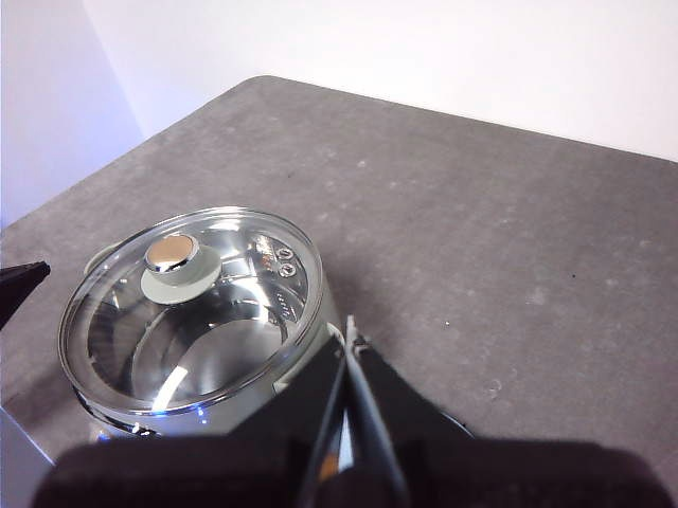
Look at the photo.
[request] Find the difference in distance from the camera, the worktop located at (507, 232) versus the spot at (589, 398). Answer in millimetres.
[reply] 172
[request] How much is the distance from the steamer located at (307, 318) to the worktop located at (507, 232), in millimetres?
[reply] 345
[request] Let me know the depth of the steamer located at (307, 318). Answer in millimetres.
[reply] 410
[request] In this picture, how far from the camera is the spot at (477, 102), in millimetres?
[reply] 833
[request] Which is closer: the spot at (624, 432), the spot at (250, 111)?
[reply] spot at (624, 432)
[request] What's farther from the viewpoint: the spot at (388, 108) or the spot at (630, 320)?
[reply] spot at (388, 108)
